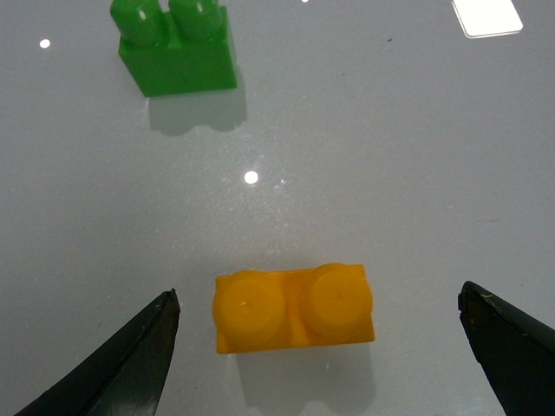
Operator: To aim at the yellow block located at (x=295, y=308), must I shift up or down in what my camera sees?
Robot: down
Operator: What's the approach distance from the fingertips to the yellow block located at (x=295, y=308)? Answer in mm.
Robot: 22
